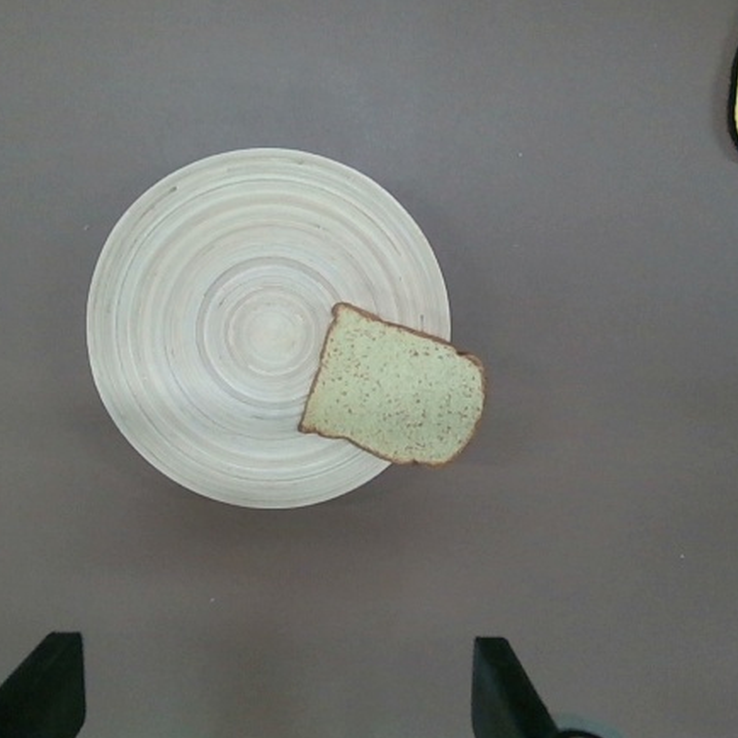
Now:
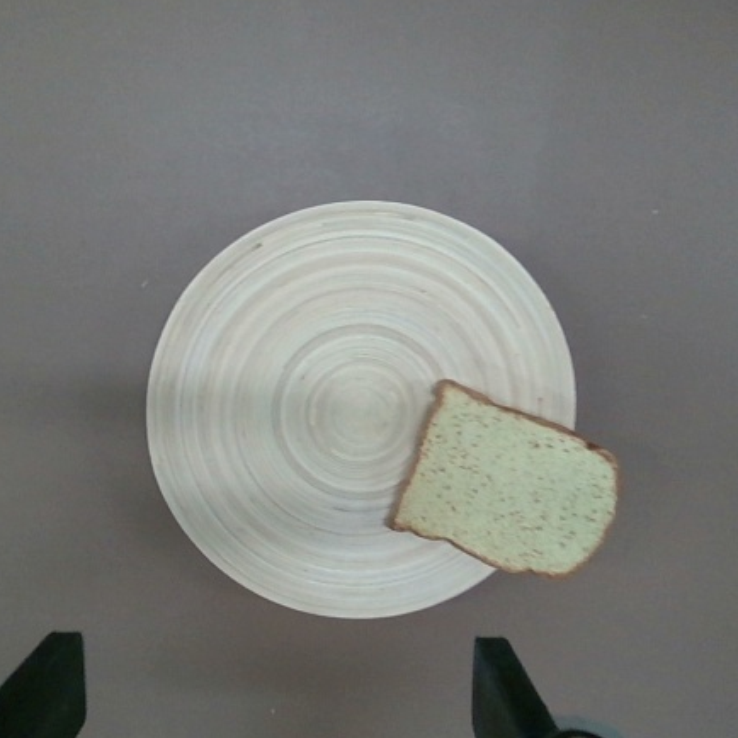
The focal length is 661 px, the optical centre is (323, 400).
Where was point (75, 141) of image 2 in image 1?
[21, 106]
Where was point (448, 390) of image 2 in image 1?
[341, 310]
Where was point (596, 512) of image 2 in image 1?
[467, 409]
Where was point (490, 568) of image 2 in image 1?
[385, 463]
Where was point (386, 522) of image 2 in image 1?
[297, 427]
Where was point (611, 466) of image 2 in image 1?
[477, 369]
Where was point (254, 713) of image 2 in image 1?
[196, 600]
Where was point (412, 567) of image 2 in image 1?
[320, 464]
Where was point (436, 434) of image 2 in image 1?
[333, 348]
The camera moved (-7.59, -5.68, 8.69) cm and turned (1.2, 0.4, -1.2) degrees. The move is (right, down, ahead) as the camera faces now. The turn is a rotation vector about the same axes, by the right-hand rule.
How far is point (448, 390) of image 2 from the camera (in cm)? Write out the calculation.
Same point in image 1: (341, 310)
Lens distortion: small
Without the rotation = (341, 310) rotated by (-1.2, -0.4, 1.2) degrees = (338, 324)
Parallax in x = 338 - 448 = -110 px
Pixels from centre = 338 - 323 = 15 px
Depth = (focal length * move right - pixels from centre * move ahead) / parallax = (661 * (-7.59) - 15 * 8.69) / (-110) = (-5016.99 - 130.35) / (-110) = -5147.34 / (-110) = 46.8 cm
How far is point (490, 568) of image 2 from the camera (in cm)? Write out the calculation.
Same point in image 1: (385, 463)
Lens distortion: small
Without the rotation = (385, 463) rotated by (-1.2, -0.4, 1.2) degrees = (379, 478)
Parallax in x = 379 - 490 = -111 px
Pixels from centre = 379 - 323 = 56 px
Depth = (focal length * move right - pixels from centre * move ahead) / parallax = (661 * (-7.59) - 56 * 8.69) / (-111) = (-5016.99 - 486.64) / (-111) = -5503.63 / (-111) = 49.6 cm
